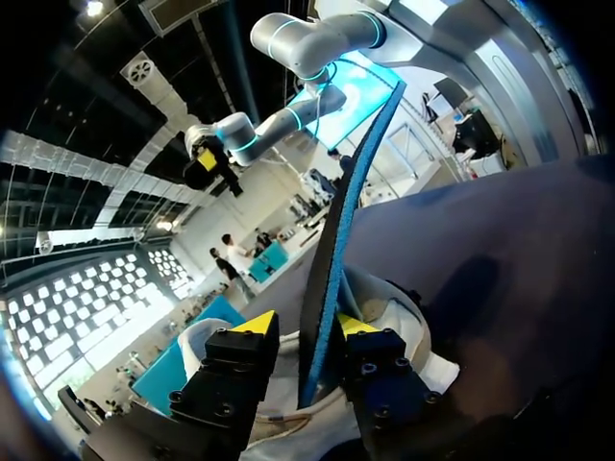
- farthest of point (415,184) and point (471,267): Point (415,184).
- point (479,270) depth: 15 centimeters.
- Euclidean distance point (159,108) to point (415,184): 545 centimeters.
